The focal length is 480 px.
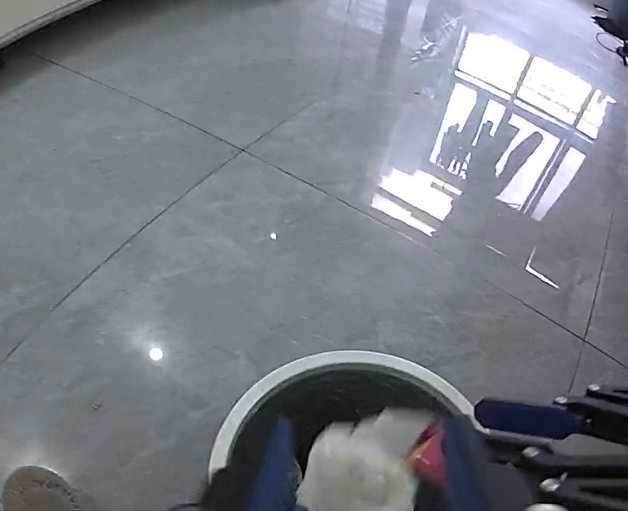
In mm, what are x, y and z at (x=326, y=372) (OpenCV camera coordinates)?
(11, 108, 433)

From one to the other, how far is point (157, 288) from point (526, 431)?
687 millimetres

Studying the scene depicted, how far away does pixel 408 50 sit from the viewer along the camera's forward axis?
1519 millimetres

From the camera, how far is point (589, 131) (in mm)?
1377

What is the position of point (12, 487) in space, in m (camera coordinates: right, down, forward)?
(-0.387, 0.272, 0.457)

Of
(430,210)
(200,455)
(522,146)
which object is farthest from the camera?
(522,146)

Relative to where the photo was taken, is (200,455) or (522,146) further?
(522,146)

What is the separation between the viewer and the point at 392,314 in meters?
0.797

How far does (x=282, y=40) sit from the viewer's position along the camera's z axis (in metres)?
1.442

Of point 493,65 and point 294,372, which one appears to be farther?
point 493,65

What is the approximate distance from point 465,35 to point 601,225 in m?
1.075

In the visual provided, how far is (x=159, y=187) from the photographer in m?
0.937

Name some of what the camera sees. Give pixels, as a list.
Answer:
- crumpled white tissue wad (367, 491)
- round white-rimmed trash bin (250, 417)

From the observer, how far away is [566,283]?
90.1 centimetres

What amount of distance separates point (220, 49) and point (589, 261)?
119.3 centimetres

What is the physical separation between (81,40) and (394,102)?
106.8 cm

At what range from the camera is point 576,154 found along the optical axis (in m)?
1.253

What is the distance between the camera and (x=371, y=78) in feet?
4.377
